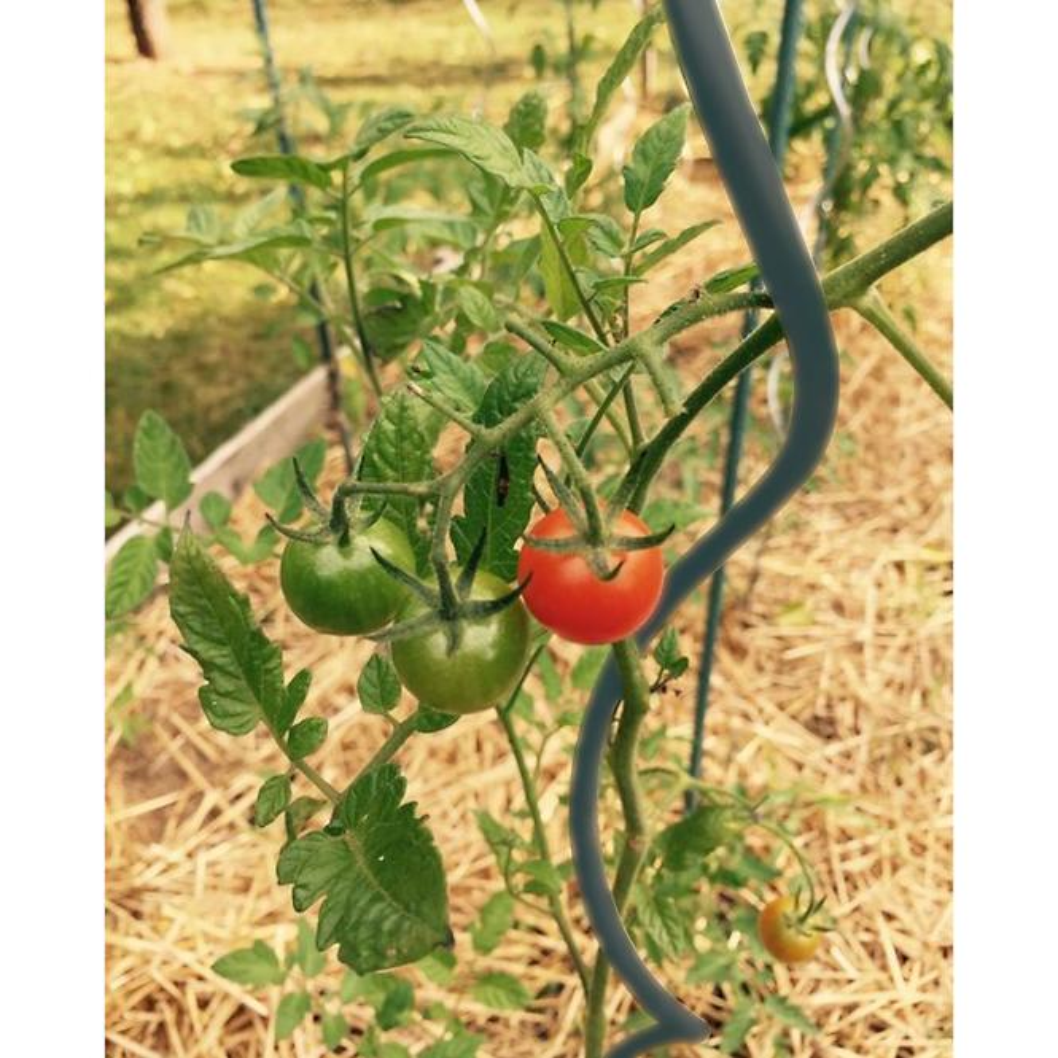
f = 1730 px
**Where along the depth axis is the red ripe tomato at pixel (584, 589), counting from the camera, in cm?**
51.2

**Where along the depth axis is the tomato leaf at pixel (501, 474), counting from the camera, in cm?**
56.4

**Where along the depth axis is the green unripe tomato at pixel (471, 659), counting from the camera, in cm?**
52.7

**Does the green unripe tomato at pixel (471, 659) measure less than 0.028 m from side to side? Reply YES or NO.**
NO.

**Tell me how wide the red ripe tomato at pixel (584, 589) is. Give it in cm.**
4.3

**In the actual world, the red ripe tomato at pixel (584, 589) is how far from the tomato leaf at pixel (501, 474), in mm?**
68

